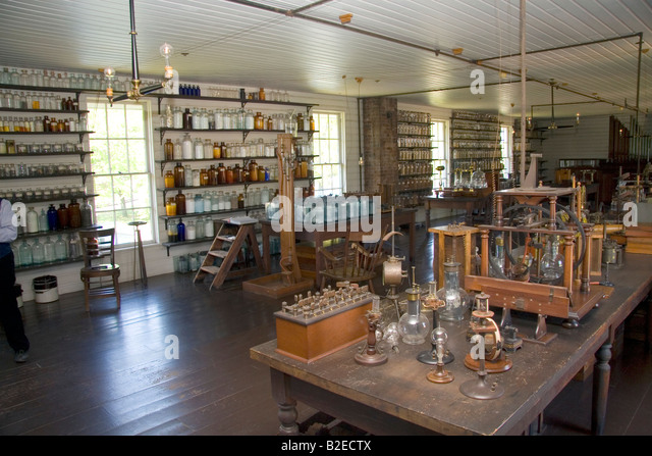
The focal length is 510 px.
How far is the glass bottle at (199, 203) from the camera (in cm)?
789.5
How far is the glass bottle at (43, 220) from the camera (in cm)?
642.2
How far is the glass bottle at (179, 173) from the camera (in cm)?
765.6
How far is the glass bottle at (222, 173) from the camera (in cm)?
812.5
